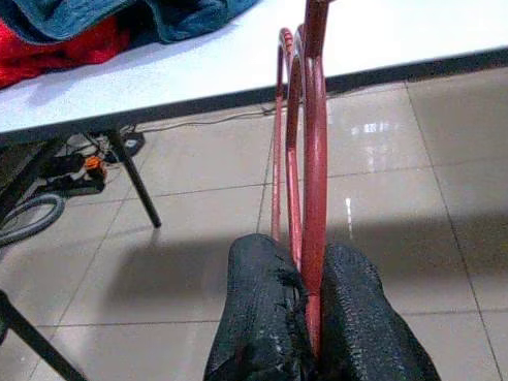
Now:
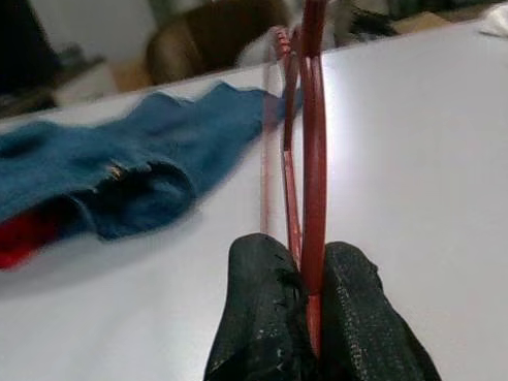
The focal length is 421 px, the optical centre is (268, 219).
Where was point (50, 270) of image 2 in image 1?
[133, 56]
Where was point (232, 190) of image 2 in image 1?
[255, 8]
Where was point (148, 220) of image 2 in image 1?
[197, 24]
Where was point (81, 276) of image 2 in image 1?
[156, 55]
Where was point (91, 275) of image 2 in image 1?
[163, 54]
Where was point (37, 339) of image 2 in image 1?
[138, 79]
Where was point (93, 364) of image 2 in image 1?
[177, 81]
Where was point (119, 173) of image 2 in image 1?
out of view
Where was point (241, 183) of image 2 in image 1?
[261, 5]
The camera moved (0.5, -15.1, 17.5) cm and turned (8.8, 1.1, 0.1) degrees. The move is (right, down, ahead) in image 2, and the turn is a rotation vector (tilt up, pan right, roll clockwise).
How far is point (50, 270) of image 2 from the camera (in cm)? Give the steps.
Match in image 1: (133, 56)
Lens distortion: small
Without the rotation = (133, 56) rotated by (-8.8, -1.1, -0.1) degrees = (130, 126)
Parallax in y = 126 - 270 = -144 px
Pixels from centre = 126 - 219 = -93 px
Depth = (focal length × move down - pixels from centre × move ahead) / parallax = (421 × (-15.1) - (-93) × 17.5) / (-144) = (-6357.1 - (-1627.5)) / (-144) = -4729.6 / (-144) = 32.8 cm
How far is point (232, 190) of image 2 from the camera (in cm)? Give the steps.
Match in image 1: (255, 8)
Lens distortion: small
Without the rotation = (255, 8) rotated by (-8.8, -1.1, -0.1) degrees = (248, 84)
Parallax in y = 84 - 190 = -106 px
Pixels from centre = 84 - 219 = -135 px
Depth = (focal length × move down - pixels from centre × move ahead) / parallax = (421 × (-15.1) - (-135) × 17.5) / (-106) = (-6357.1 - (-2362.5)) / (-106) = -3994.6 / (-106) = 37.7 cm
